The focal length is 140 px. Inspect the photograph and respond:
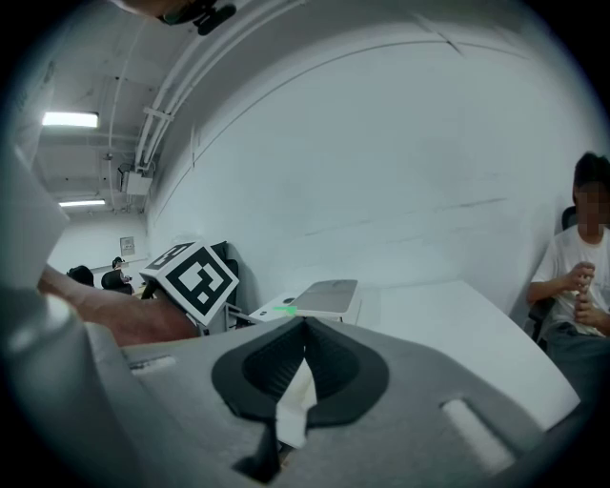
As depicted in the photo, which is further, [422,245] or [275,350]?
[422,245]

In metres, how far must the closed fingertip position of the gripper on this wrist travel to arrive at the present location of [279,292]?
0.81

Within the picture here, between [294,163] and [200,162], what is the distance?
120.8 centimetres

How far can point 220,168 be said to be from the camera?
1020 mm

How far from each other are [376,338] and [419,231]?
62.7 cm

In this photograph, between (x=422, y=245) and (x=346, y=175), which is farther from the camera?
(x=346, y=175)

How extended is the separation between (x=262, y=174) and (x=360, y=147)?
0.58m

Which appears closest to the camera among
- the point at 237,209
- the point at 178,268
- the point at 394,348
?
the point at 394,348

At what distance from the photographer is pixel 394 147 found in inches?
19.81

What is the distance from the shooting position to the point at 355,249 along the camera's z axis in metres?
0.64

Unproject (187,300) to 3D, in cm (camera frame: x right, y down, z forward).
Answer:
(-10.7, 5.1, 10.3)

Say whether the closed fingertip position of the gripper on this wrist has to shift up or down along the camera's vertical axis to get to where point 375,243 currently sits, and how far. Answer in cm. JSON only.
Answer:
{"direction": "up", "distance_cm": 5.7}

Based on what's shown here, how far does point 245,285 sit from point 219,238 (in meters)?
0.46

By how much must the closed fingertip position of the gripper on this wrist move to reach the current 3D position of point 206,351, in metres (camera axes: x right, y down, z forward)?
(-0.038, -0.005, -0.059)

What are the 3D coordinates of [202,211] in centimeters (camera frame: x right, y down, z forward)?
(-100.7, -32.4, 120.2)

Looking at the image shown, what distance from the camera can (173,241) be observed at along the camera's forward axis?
1063 mm

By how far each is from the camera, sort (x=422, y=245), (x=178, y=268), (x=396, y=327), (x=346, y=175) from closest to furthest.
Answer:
(x=178, y=268)
(x=396, y=327)
(x=422, y=245)
(x=346, y=175)

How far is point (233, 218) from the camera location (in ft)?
3.25

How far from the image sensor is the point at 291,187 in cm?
74.7

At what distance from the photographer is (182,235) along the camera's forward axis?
1108mm

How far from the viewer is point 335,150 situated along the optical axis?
24.34 inches

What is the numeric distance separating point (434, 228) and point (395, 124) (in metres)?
0.50

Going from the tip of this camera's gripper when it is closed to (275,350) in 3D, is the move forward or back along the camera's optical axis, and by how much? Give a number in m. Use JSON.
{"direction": "back", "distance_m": 0.041}

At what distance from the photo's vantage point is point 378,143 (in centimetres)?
52.9

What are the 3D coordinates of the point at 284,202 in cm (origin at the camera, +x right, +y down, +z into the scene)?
(-12.1, -23.3, 77.7)

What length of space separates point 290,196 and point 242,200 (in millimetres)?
393
